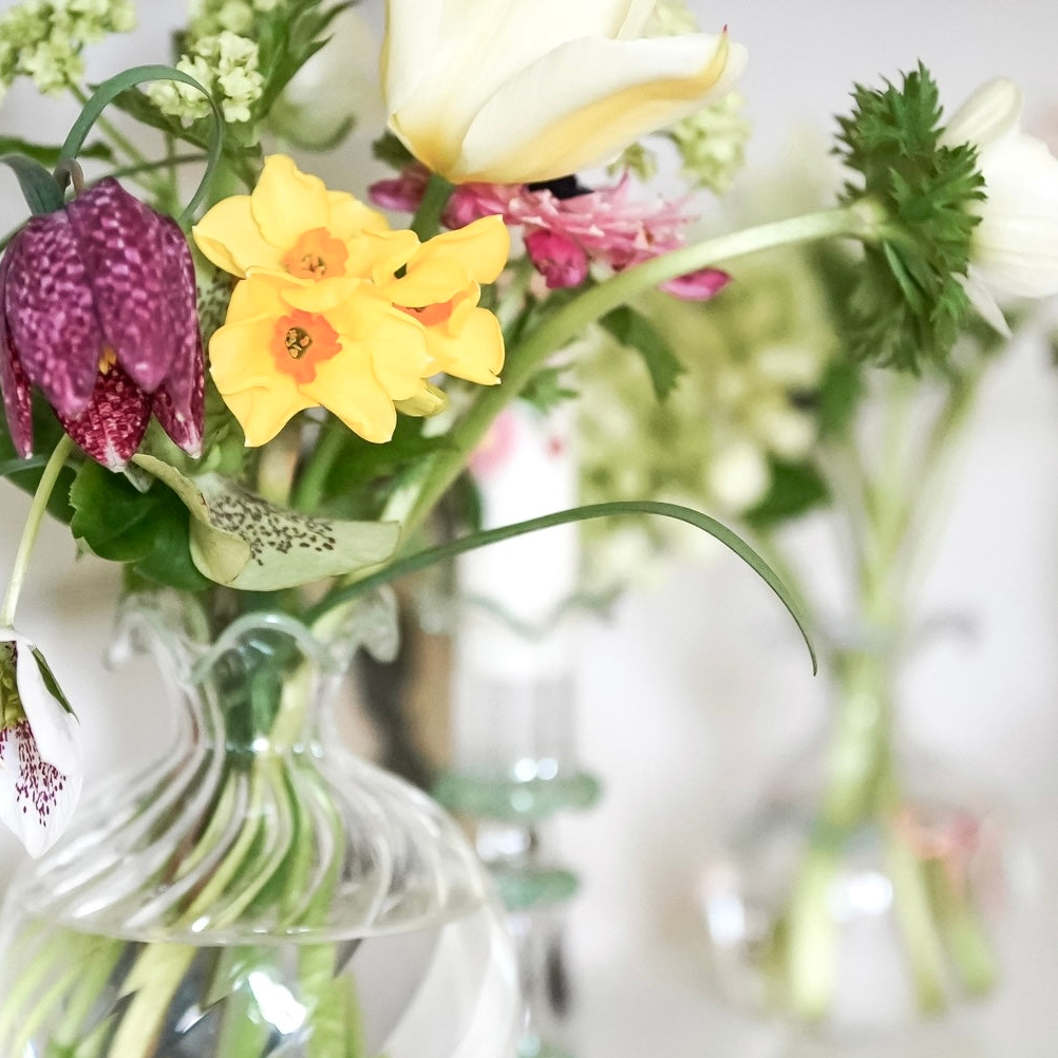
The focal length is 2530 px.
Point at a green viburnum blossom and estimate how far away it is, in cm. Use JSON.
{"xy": [704, 411], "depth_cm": 57.7}
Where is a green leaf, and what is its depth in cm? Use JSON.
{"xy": [561, 520], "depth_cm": 38.5}
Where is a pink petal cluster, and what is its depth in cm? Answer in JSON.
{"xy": [566, 227], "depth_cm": 38.9}
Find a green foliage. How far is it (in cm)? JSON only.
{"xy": [911, 228], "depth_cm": 39.3}
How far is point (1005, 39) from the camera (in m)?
0.699
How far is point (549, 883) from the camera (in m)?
0.521
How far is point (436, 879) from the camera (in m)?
0.426
